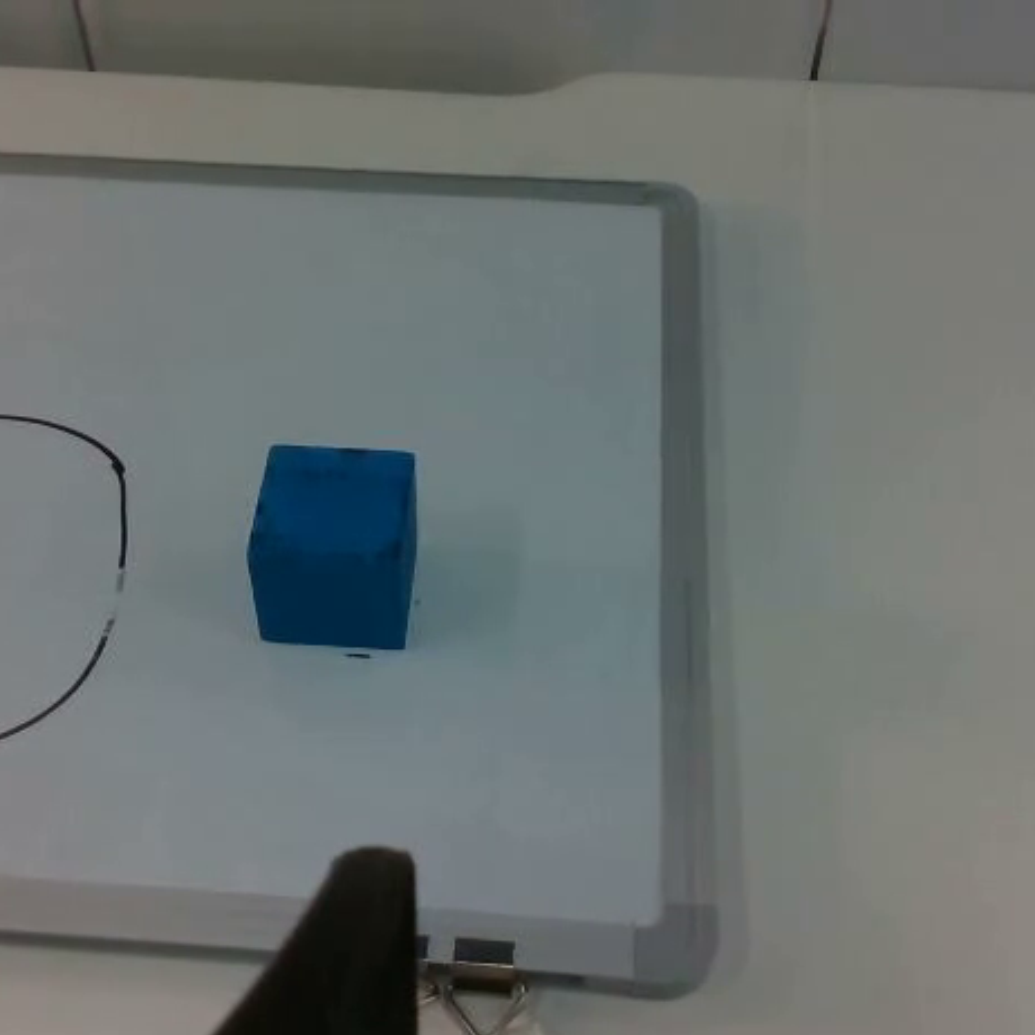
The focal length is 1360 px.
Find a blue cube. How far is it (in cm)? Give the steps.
Pixel: (337, 545)
Edges: (326, 645), (337, 448)
Span in the image = √((337 - 326)² + (645 - 448)²) = 197 px
Physical span ≈ 6.7 cm
Distance from the camera = focal length × physical span / span in the image = 1360 × 6.7 / 197 = 46.3 cm
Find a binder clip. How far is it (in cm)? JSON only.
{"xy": [482, 989], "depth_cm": 39.4}
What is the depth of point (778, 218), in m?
0.624
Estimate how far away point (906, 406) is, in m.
0.545
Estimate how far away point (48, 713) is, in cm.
45.4
